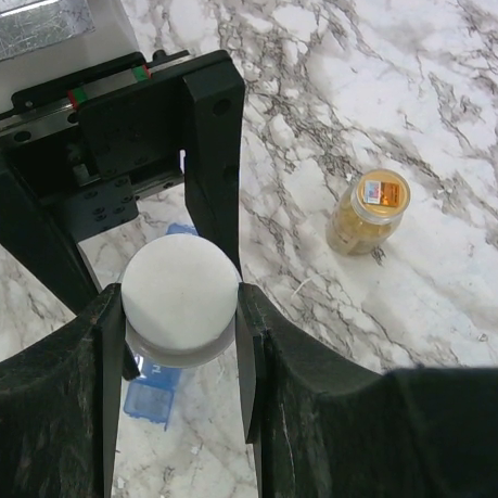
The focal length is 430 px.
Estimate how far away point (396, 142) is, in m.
0.43
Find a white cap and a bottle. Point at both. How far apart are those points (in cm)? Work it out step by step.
White cap: pixel (180, 281), depth ≈ 14.0 cm
Bottle: pixel (368, 213), depth ≈ 31.1 cm
Offset in the image plane ≈ 13.2 cm
Depth offset = 31.1 − 14.0 = 17.1 cm
Straight-line distance = √(offset in the image plane² + depth offset²) = √(13.2² + 17.1²) = 21.6 cm
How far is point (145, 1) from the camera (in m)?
0.51
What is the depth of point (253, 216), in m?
0.42
